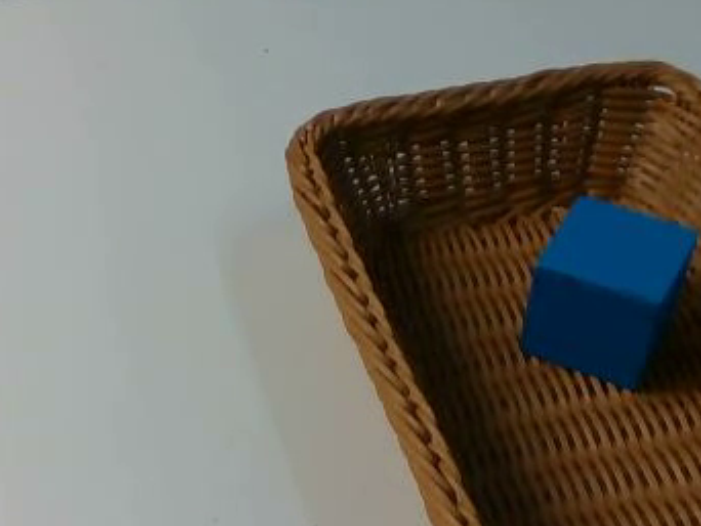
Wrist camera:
For the longest reach from an image edge to the blue cube at x=609, y=275, should the arm enter from the right or left edge?
left
Dragging the blue cube at x=609, y=275 to the right in the image: toward the centre or away from the centre?
away from the centre
